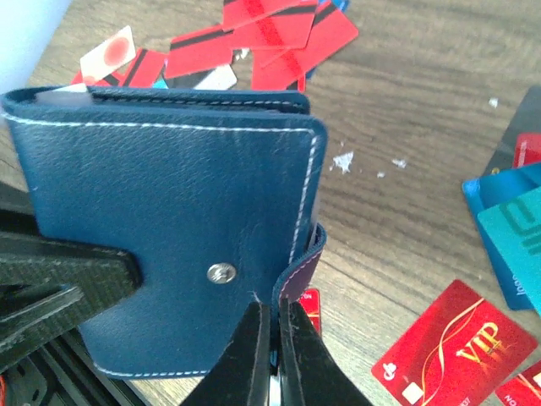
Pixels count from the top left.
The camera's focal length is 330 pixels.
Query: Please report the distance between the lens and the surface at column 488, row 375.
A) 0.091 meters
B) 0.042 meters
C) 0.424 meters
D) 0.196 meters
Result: D)
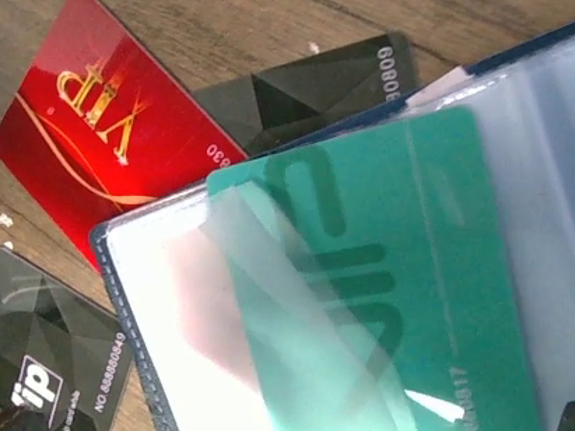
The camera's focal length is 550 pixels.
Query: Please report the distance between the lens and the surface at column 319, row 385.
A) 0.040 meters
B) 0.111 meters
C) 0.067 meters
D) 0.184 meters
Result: B)
